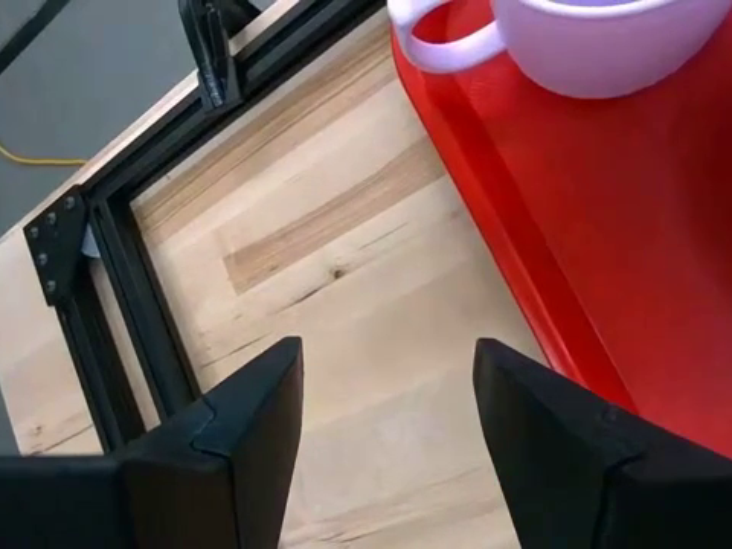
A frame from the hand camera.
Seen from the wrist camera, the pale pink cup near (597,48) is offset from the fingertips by 6.8 centimetres to the right.
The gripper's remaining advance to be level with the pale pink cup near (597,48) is 7.6 centimetres.
